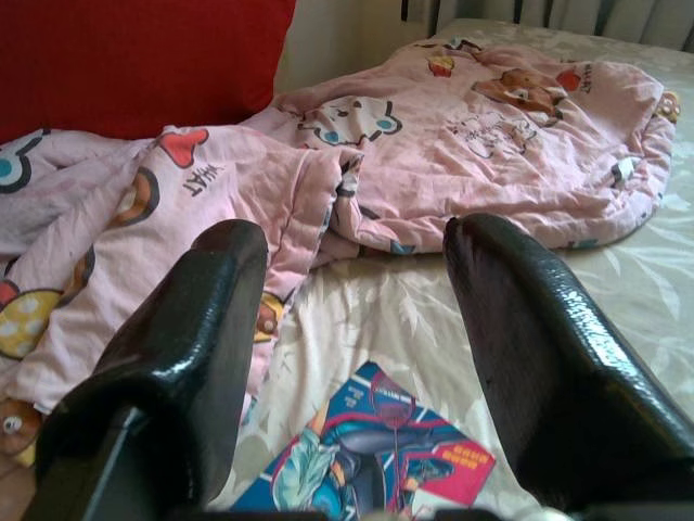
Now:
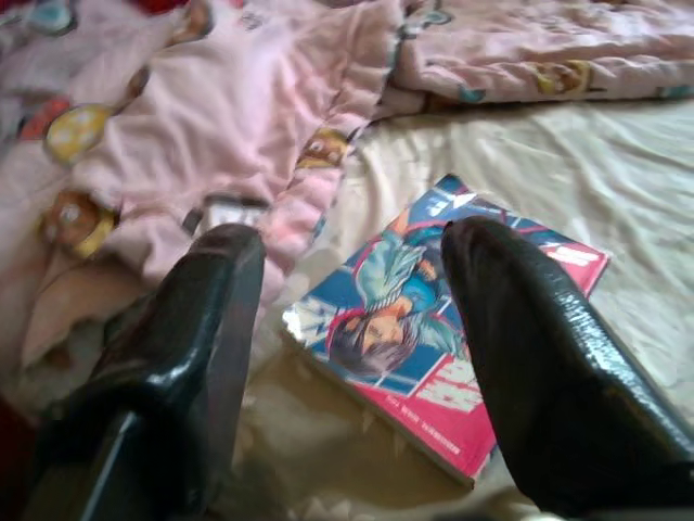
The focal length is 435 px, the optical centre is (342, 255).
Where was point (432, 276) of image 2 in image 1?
[340, 481]
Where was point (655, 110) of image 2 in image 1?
[568, 259]
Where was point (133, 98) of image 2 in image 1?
[77, 290]
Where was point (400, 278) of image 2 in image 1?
[313, 485]
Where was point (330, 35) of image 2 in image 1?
[274, 186]
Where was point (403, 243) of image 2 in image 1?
[319, 443]
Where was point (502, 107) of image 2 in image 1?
[431, 256]
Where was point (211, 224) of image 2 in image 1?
hidden
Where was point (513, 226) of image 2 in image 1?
[418, 418]
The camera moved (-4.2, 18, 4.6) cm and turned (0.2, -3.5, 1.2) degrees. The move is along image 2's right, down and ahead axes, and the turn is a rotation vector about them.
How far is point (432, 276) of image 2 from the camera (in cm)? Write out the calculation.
Match in image 1: (340, 481)
Lens distortion: small
With the camera's turn undone = (340, 481) rotated by (-0.2, 3.5, -1.2) degrees = (371, 483)
Parallax in y = 483 - 276 = 207 px
Pixels from centre = 483 - 255 = 228 px
Depth = (focal length * move down - pixels from centre * move ahead) / parallax = (435 * 18 - 228 * 4.6) / 207 = (7830 - 1048.8) / 207 = 6781.2 / 207 = 32.8 cm
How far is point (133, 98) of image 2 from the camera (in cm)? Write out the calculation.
Match in image 1: (77, 290)
Lens distortion: small
With the camera's turn undone = (77, 290) rotated by (-0.2, 3.5, -1.2) degrees = (113, 295)
Parallax in y = 295 - 98 = 197 px
Pixels from centre = 295 - 255 = 40 px
Depth = (focal length * move down - pixels from centre * move ahead) / parallax = (435 * 18 - 40 * 4.6) / 197 = (7830 - 184) / 197 = 7646 / 197 = 38.8 cm
